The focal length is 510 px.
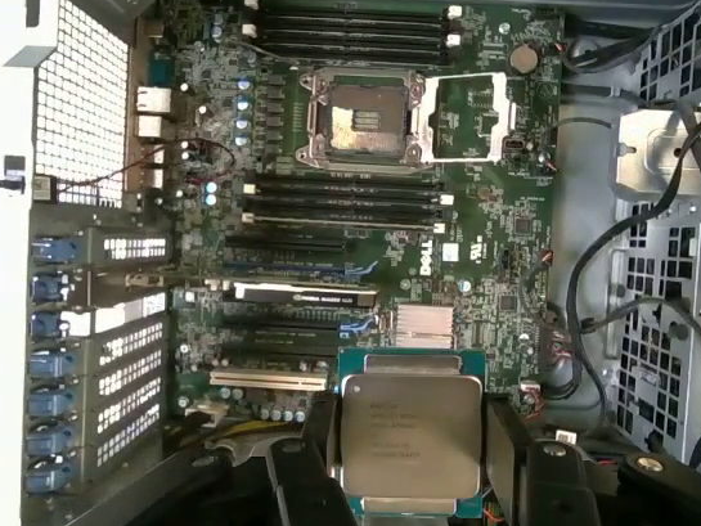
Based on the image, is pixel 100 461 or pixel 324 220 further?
pixel 324 220

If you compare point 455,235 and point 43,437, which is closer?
point 43,437

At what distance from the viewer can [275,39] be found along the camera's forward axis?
37.7 centimetres

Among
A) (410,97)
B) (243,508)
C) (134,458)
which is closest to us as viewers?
(243,508)

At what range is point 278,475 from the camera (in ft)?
0.33

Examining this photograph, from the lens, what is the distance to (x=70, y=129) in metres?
0.29

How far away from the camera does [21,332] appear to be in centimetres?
24.8

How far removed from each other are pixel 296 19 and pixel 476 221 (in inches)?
7.97

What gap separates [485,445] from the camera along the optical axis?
0.16 metres

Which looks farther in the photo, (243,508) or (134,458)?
(134,458)

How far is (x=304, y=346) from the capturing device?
1.282ft

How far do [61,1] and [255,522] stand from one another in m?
0.29

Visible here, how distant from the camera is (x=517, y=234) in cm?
38.1

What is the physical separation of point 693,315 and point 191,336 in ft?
1.14

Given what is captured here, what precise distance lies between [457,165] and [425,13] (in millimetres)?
114

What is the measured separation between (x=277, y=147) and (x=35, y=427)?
9.13 inches

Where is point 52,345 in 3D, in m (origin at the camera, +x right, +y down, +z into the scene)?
(-0.160, 0.044, 0.278)

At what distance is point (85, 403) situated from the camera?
11.42 inches

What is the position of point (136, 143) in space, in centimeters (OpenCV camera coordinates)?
(-15.1, -8.5, 36.4)

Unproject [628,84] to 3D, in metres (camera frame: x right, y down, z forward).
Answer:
(0.218, -0.141, 0.386)

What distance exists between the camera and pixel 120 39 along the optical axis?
339 mm

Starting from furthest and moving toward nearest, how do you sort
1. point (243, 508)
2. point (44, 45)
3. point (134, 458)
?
point (134, 458) > point (44, 45) > point (243, 508)

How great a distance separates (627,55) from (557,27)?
0.06 m
